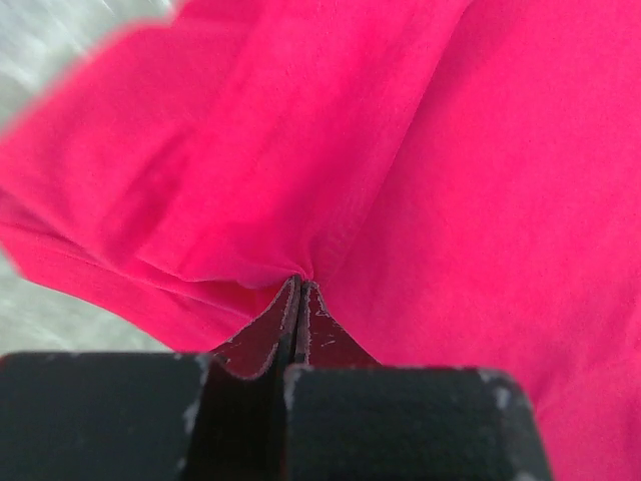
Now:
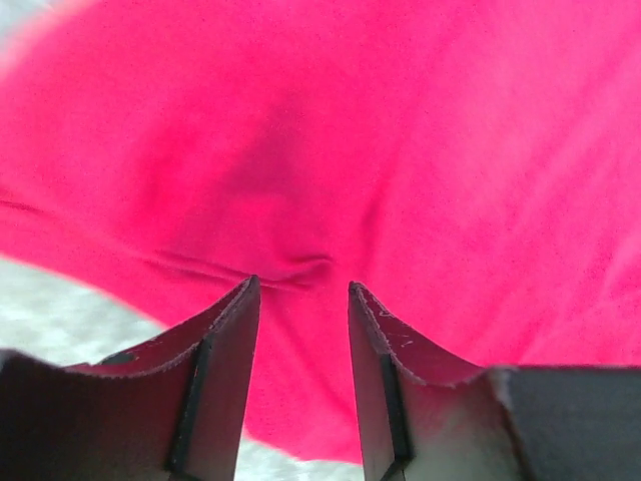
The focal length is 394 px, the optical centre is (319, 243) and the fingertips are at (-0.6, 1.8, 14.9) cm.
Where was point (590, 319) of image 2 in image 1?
[608, 372]
